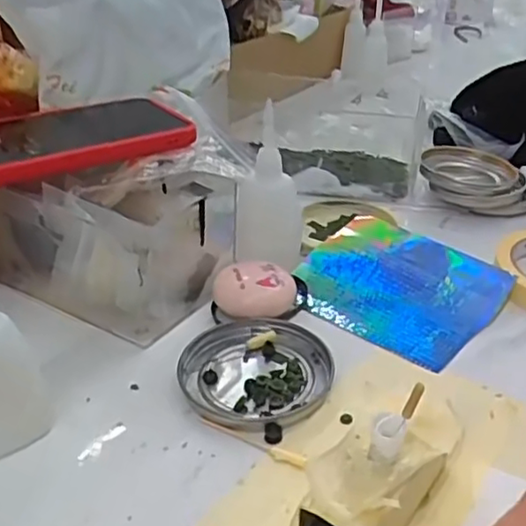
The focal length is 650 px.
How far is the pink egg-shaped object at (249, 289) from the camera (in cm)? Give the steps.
Endpoints: (211, 290), (297, 291)
Real size ≈ 5.1 cm
Apparent size = √((297 − 211)² + (291 − 290)²) = 86 px
Depth = focal length × real size / apparent size = 650 × 5.1 / 86 = 38.5 cm
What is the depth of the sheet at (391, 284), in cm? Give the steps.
Endpoints: (315, 248), (484, 329)
Real size ≈ 12.0 cm
Apparent size = √((484 − 315)² + (329 − 248)²) = 187 px
Depth = focal length × real size / apparent size = 650 × 12.0 / 187 = 41.7 cm
